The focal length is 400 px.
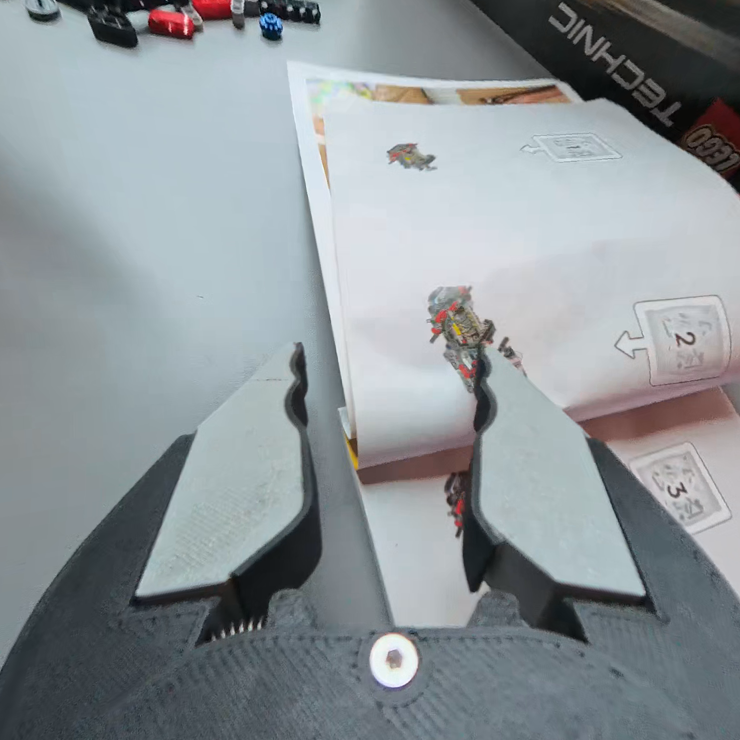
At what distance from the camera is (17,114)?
8.20 inches

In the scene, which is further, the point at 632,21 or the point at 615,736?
the point at 632,21

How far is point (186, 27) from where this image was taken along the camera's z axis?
0.249 m

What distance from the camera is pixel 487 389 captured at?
10.7 cm

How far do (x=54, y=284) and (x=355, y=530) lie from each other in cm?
15.7

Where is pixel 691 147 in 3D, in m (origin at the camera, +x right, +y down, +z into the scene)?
(0.209, -0.143, 0.255)

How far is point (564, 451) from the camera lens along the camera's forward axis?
0.085 m

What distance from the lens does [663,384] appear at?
0.147 metres

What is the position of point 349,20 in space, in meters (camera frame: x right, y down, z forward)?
(-0.013, -0.242, 0.291)

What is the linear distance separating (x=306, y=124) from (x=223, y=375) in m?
0.155

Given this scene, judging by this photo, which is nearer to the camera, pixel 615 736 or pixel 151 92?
pixel 615 736

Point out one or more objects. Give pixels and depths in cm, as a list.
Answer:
- grey table [120, 268]: 18.1 cm
- instruction booklet [535, 227]: 15.3 cm

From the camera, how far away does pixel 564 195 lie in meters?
0.166

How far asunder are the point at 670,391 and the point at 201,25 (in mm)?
325

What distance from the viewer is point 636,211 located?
158 mm

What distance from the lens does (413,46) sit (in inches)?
11.42

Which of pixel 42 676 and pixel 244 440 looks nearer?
pixel 42 676

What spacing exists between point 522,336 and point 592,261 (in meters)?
0.042
